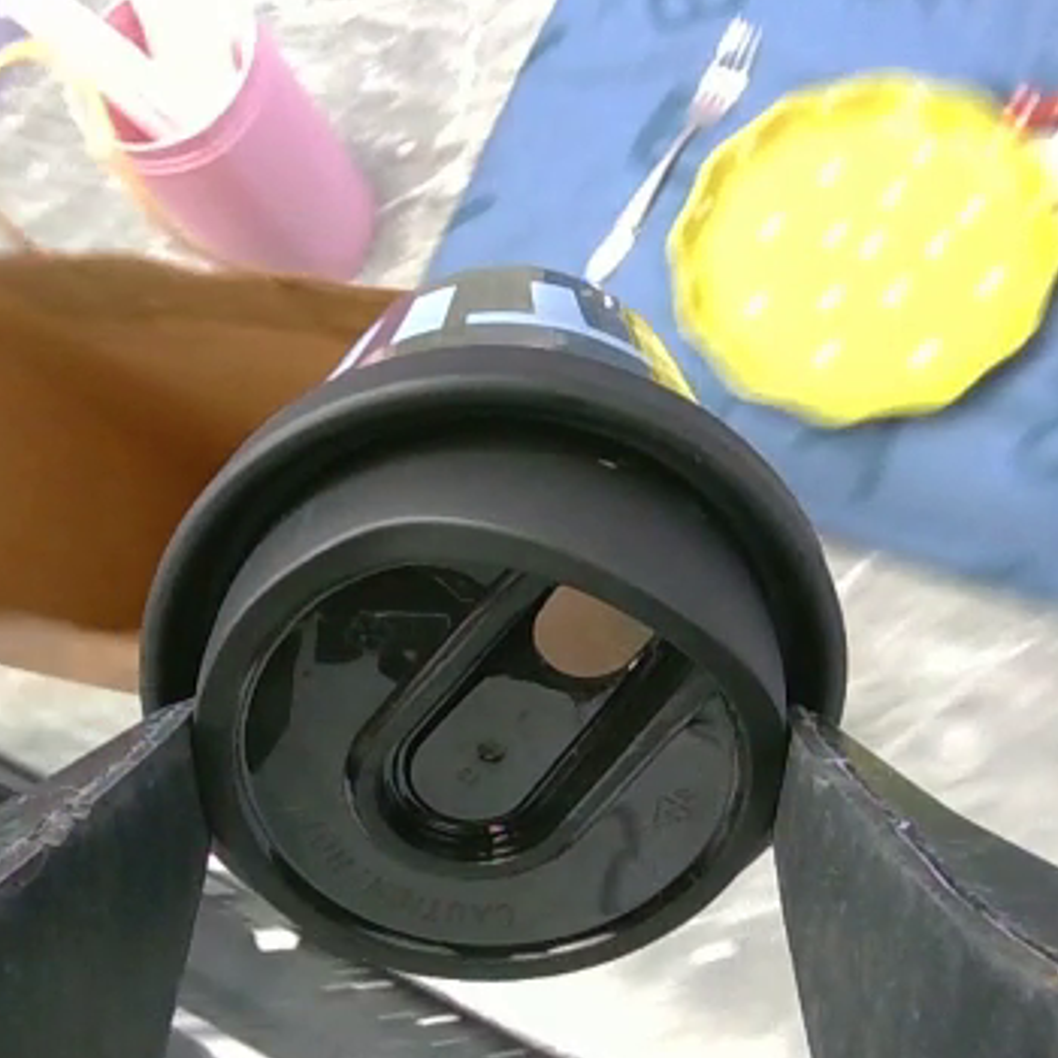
Query: Camera-to-yellow plate at (875, 237) range in centimeters?
Result: 62.5
Query: need width of the yellow plate at (875, 237)
Use centimeters.
Result: 19.6
Query: What is the distance between the camera and the brown paper bag at (46, 403) in centimeters?
Result: 48.5
Query: From the brown paper bag at (46, 403), how far is the yellow plate at (875, 237) in centimeters?
Result: 41.9
